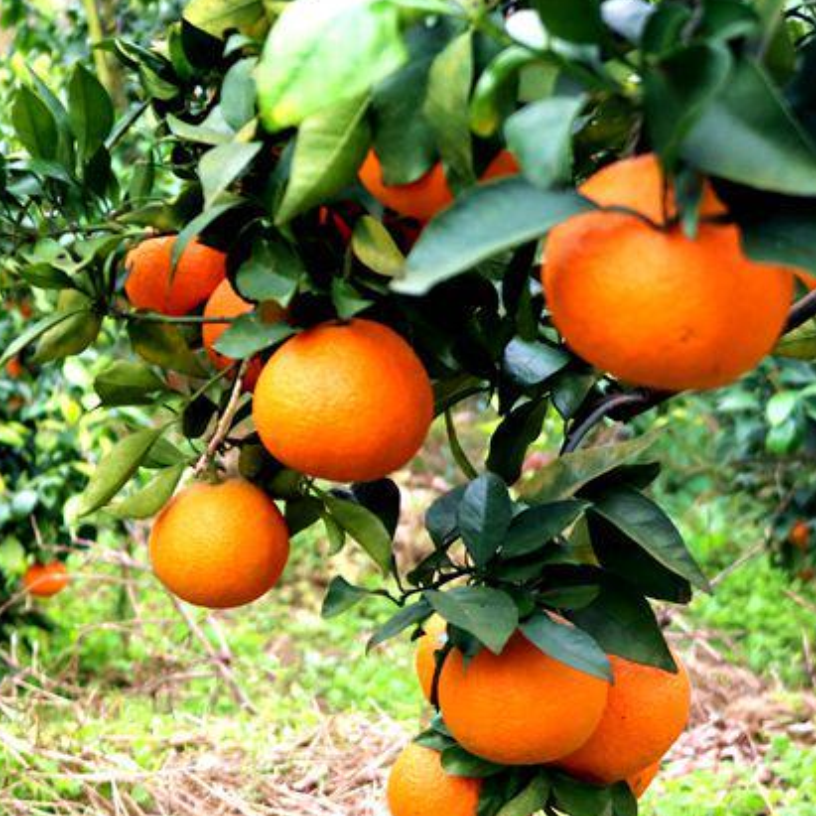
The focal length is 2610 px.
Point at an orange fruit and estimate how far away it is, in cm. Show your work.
Location: (660, 284)
Endpoints: (558, 225), (769, 354)
Apparent span = sqrt((769 - 558)^2 + (354 - 225)^2) = 247 px
Real span: about 8.7 cm
Depth = focal length * real span / apparent span = 2610 * 8.7 / 247 = 91.9 cm
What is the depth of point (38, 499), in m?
3.62
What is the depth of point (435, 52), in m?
0.99
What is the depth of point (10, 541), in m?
3.67
